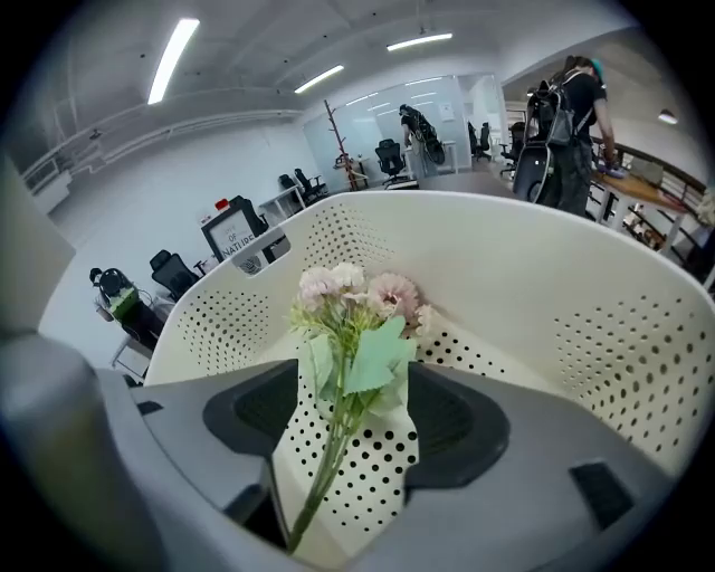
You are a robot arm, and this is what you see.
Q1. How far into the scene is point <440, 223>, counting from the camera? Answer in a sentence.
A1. From where the picture was taken, point <440, 223> is about 11.4 cm away.

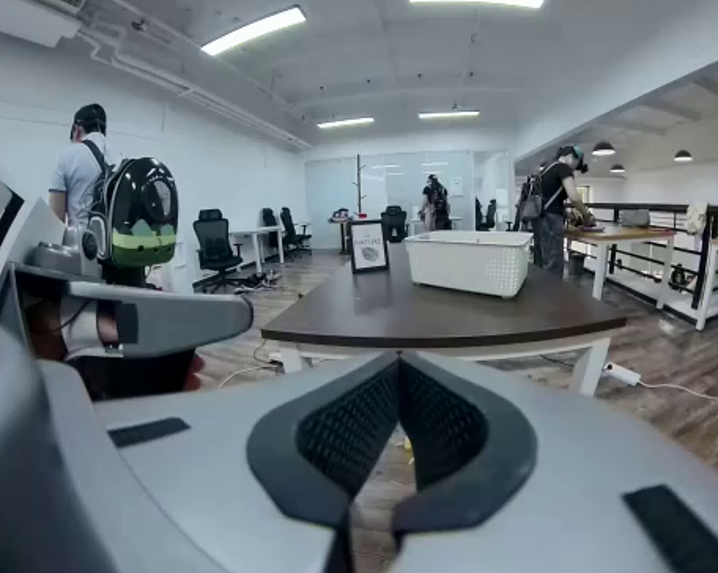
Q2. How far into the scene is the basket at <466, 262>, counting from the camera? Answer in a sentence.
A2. From where the picture was taken, the basket at <466, 262> is about 58.6 cm away.

